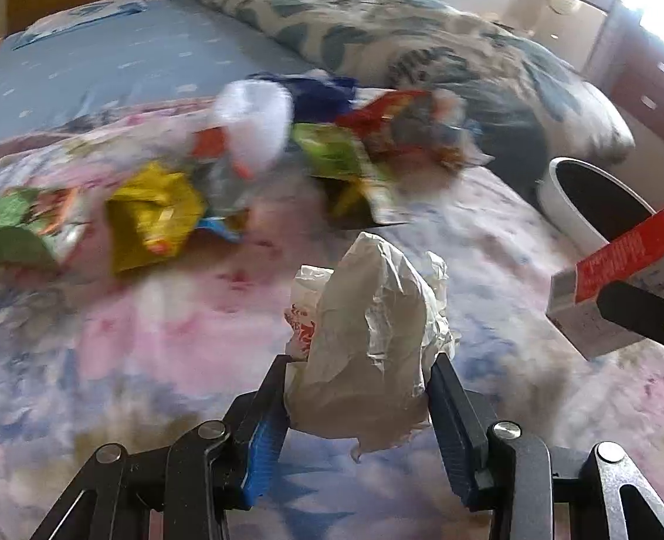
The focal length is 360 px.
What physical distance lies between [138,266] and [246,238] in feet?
0.228

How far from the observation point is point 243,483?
0.210ft

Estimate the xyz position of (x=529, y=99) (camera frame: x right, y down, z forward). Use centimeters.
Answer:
(29.3, -25.8, 44.1)

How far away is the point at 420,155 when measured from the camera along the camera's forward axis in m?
0.315

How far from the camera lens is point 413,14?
76.5cm

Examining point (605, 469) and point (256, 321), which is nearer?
point (605, 469)

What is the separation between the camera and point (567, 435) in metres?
0.149

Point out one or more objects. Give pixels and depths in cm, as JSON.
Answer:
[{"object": "crumpled white paper", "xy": [370, 350], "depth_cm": 9.3}, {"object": "floral bedspread", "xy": [83, 385], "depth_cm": 14.3}, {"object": "green packet", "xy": [335, 156], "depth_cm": 25.5}]

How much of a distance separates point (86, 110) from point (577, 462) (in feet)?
2.431

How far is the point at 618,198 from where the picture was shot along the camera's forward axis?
0.350m

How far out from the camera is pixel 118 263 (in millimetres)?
180

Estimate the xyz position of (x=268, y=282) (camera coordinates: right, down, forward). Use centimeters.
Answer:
(-3.6, 0.7, 20.0)

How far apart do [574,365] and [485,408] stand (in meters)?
0.147

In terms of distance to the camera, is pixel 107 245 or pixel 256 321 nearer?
pixel 256 321

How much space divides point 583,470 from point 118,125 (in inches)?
19.59

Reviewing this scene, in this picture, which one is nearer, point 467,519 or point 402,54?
point 467,519

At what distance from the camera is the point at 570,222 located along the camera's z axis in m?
0.266

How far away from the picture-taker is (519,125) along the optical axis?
0.424 metres
